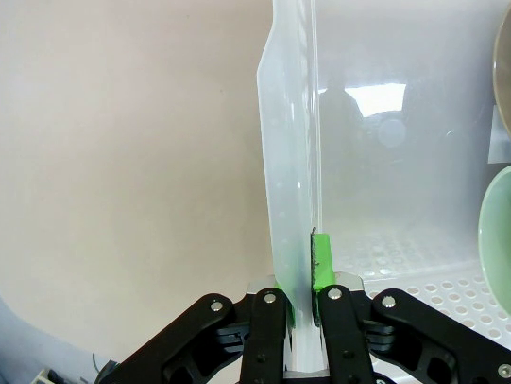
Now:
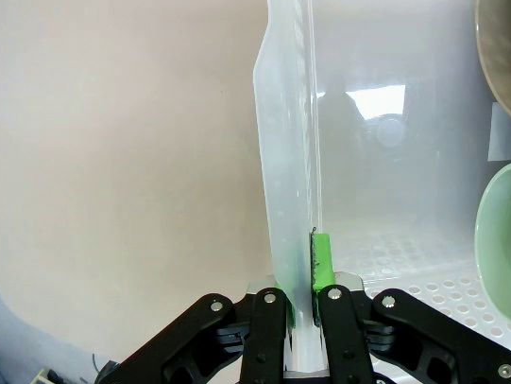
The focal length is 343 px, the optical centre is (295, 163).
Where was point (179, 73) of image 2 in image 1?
[178, 72]
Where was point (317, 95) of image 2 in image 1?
[318, 93]
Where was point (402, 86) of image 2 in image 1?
[402, 85]
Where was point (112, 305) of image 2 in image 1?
[112, 306]
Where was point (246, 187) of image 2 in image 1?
[246, 187]
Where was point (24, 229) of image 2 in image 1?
[23, 229]
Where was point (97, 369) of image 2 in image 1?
[98, 369]
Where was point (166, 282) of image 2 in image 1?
[166, 282]
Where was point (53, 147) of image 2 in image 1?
[52, 147]
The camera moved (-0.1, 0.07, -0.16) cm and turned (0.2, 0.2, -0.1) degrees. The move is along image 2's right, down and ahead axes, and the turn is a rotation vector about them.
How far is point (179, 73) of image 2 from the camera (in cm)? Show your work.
In image 1: (178, 72)
Lens distortion: too large to triangulate
Depth by eye: about 21.0 cm
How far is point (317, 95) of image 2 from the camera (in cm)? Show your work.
In image 1: (318, 93)
Lens distortion: small
Without the rotation = (318, 93) rotated by (-0.2, -0.2, 0.1) degrees = (317, 94)
Disparity in y = 94 - 95 = -1 px, too small to triangulate
Depth by eye: about 20.4 cm
